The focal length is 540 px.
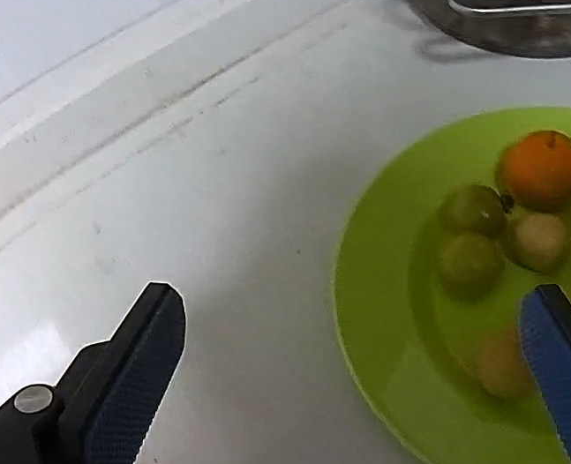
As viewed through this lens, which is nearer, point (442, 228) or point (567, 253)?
point (567, 253)

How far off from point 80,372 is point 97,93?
290 mm

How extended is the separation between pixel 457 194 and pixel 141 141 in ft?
0.710

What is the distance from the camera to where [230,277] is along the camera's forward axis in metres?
0.277

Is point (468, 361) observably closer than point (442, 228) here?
Yes

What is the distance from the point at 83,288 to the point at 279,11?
256mm

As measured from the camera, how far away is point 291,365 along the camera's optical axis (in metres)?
0.240

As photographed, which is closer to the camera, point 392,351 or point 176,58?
point 392,351

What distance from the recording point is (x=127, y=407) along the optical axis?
8.8 centimetres

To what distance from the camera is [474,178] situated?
27.5cm

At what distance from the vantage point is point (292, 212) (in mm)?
298

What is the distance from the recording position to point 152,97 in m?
0.370

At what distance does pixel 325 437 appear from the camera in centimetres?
21.6

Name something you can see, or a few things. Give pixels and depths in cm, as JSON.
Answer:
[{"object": "lime-green plate", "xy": [386, 257], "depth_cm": 24.9}]

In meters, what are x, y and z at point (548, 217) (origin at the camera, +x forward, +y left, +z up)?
(0.228, -0.120, 0.004)

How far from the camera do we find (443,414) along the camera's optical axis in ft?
0.648

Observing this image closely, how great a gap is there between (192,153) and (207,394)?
6.49 inches

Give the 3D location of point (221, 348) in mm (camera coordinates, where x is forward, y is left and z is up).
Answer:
(252, 31, -55)
